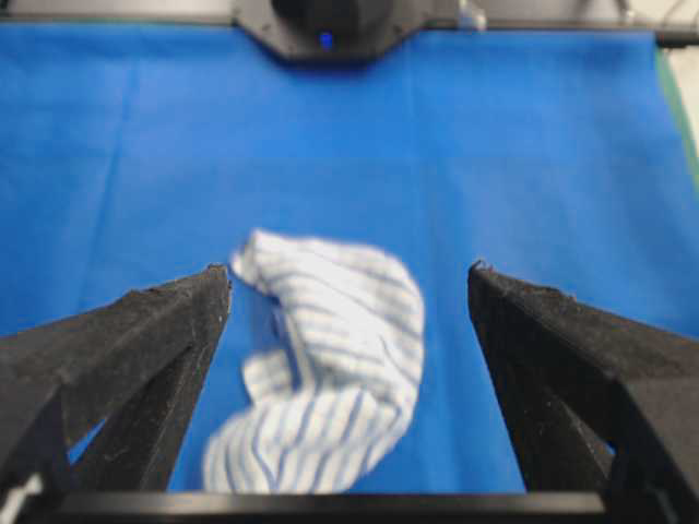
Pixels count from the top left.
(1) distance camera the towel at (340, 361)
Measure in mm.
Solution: ~475 millimeters
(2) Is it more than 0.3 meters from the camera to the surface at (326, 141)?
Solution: Yes
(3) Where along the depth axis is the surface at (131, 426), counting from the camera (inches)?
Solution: ~5.2 inches
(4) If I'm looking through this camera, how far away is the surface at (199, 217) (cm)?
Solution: ~56.5 centimeters
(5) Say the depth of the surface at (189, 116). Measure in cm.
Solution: ~61.5 centimeters
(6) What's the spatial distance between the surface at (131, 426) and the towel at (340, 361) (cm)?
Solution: ~34.8 centimeters
